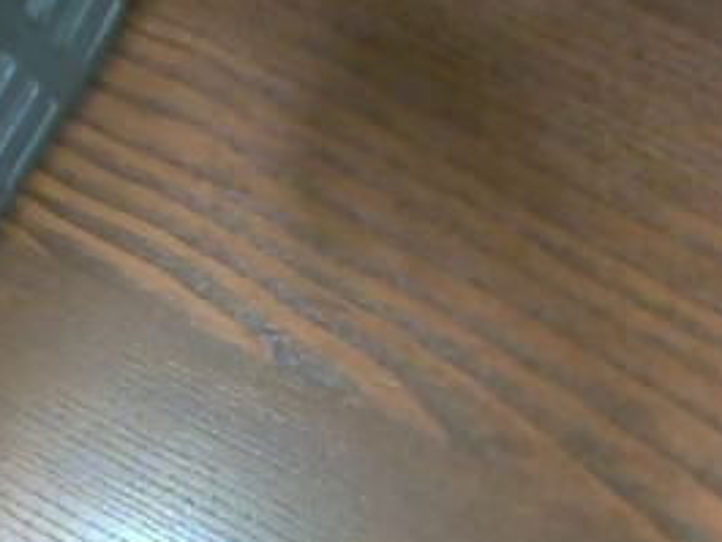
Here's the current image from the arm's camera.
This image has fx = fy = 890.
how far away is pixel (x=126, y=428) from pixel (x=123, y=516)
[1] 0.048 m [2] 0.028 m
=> [2] 0.028 m
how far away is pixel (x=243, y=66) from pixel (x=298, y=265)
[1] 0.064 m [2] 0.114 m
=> [1] 0.064 m
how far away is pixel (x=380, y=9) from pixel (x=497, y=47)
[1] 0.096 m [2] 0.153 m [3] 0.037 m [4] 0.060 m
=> [3] 0.037 m
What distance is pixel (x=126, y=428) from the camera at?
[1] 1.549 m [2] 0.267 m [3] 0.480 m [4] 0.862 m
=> [2] 0.267 m
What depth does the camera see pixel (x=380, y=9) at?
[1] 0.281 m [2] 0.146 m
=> [1] 0.281 m
